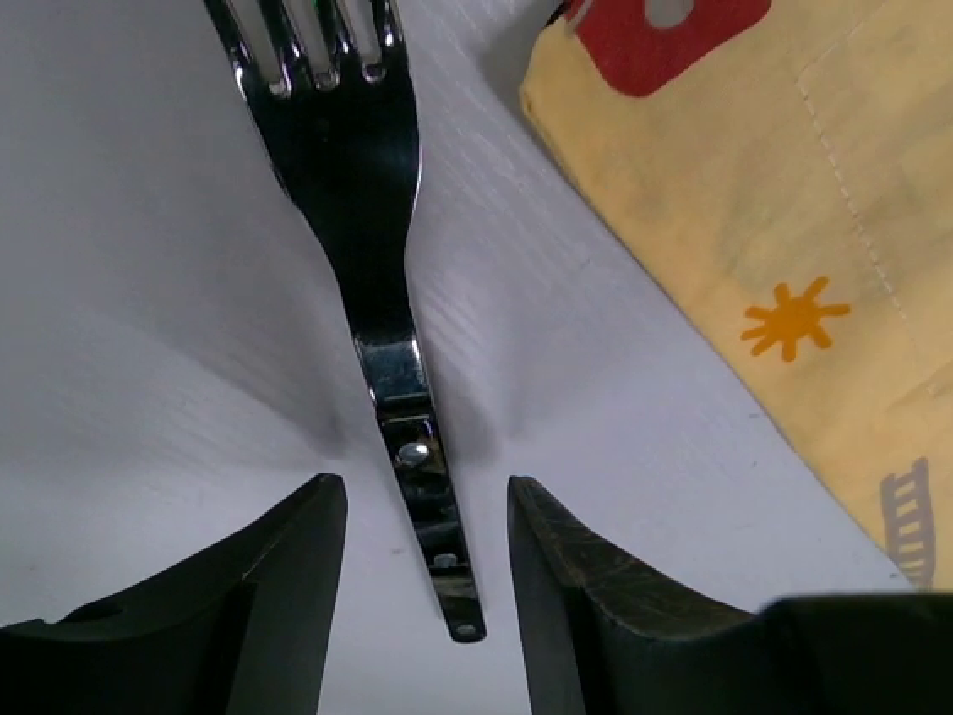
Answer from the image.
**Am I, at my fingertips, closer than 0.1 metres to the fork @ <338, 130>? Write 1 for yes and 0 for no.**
1

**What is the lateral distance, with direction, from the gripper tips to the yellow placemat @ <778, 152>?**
58 millimetres right

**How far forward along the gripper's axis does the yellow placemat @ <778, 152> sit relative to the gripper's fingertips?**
16 millimetres

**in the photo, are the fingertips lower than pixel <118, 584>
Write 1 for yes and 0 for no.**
0

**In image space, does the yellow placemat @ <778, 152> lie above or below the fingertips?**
above

